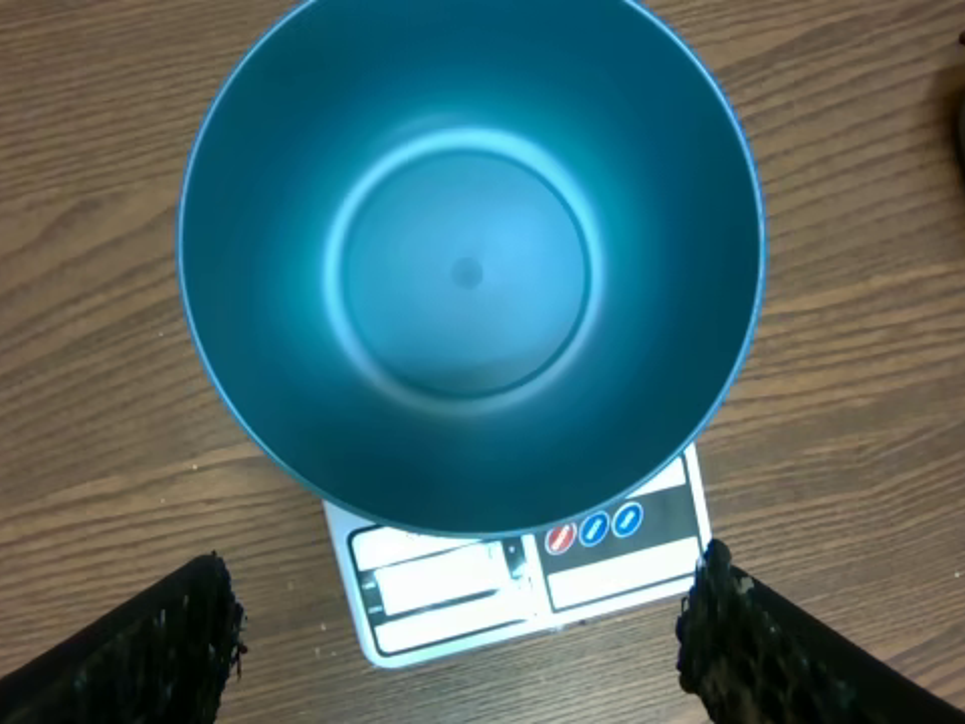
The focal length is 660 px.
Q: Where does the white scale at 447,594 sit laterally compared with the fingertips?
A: Left: 11mm.
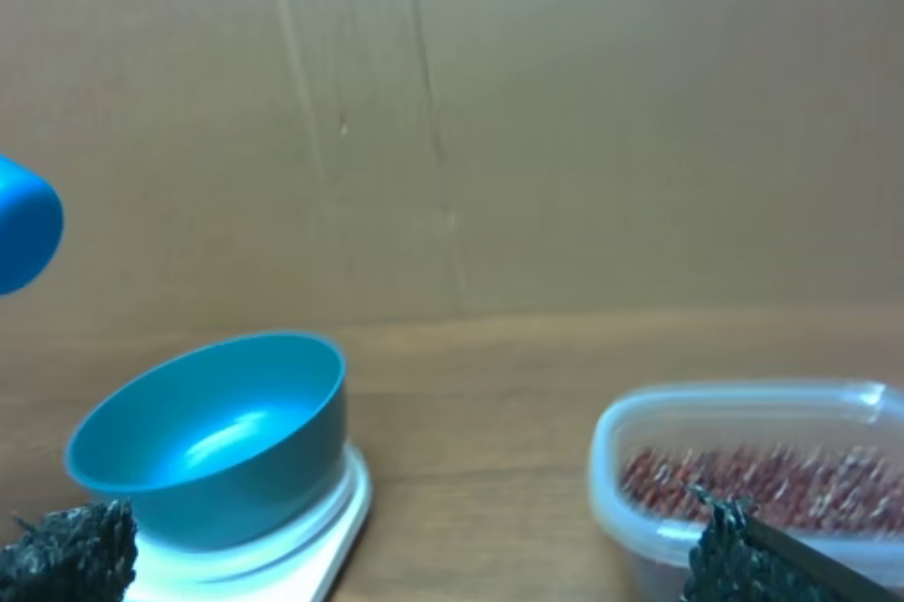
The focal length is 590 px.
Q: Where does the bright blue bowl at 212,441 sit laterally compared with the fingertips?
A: Left: 152mm.
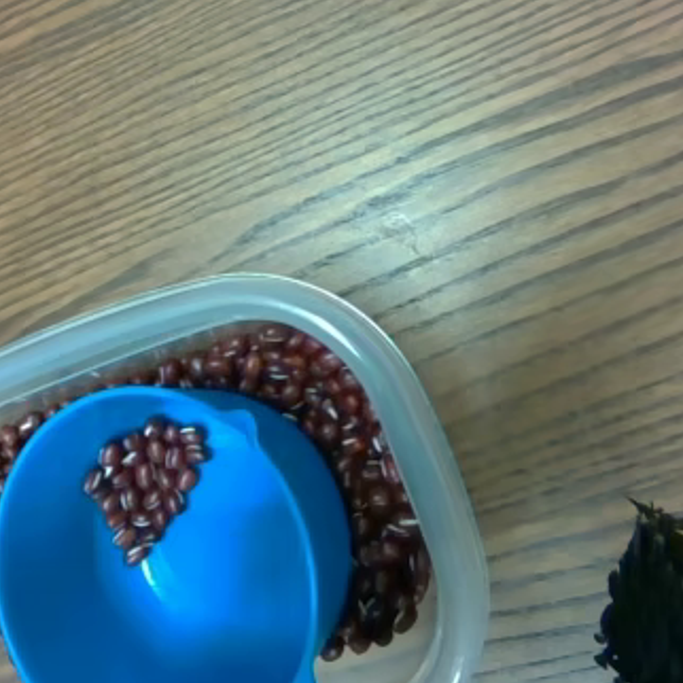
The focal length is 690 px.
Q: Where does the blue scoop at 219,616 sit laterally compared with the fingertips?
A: Left: 21mm.
